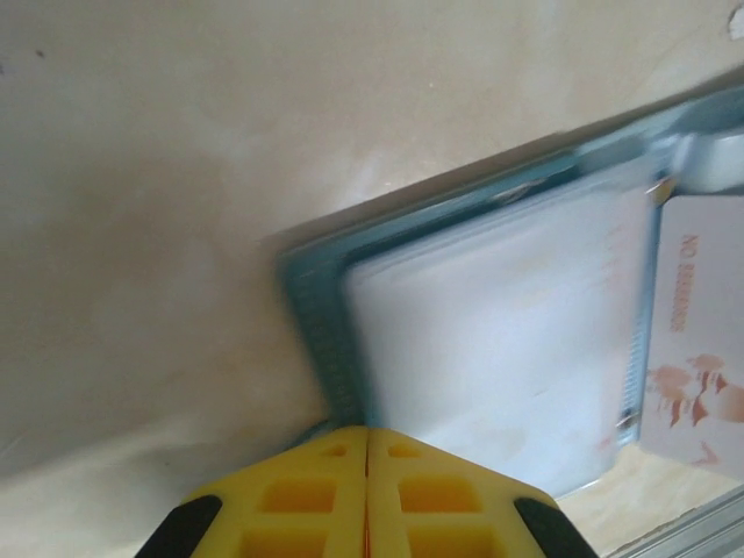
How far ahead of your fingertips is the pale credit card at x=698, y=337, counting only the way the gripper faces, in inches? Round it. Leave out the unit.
1
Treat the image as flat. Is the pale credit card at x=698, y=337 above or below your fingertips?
above
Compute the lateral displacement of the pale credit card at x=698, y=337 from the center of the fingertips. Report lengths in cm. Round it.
8 to the right
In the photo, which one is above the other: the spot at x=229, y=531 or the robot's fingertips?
the robot's fingertips
